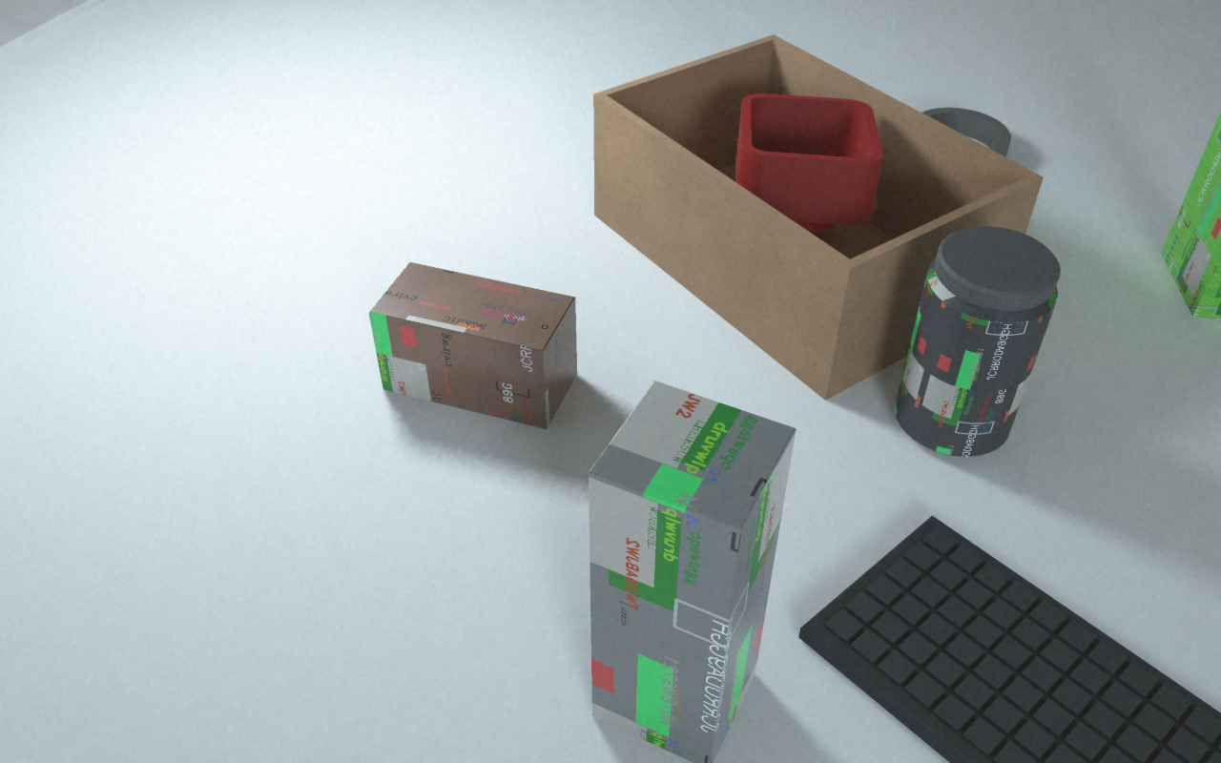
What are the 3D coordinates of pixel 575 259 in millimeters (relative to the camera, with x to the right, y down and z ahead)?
(-30, -105, 925)

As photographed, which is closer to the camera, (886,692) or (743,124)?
(886,692)

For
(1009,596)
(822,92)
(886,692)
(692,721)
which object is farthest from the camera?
(822,92)

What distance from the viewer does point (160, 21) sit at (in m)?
1.282

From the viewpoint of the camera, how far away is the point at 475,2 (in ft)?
4.347

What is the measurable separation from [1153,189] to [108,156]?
3.292ft

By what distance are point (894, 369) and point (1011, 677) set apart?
0.278 meters

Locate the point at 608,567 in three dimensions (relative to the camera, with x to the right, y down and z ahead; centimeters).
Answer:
(-0.1, 8.8, 50.6)

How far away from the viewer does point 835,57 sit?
3.985 ft

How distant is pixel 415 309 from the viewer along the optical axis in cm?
75.4

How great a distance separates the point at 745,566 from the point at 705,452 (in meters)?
0.055

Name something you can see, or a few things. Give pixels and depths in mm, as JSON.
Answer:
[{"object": "jar", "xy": [976, 340], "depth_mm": 678}, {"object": "bin", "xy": [810, 175], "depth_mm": 806}]

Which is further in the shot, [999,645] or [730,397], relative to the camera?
[730,397]

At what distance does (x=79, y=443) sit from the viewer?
2.495 ft

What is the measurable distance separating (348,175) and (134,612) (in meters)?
0.503

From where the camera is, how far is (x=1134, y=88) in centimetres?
116.2

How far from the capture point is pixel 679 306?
0.878 m

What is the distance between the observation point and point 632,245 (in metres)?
0.940
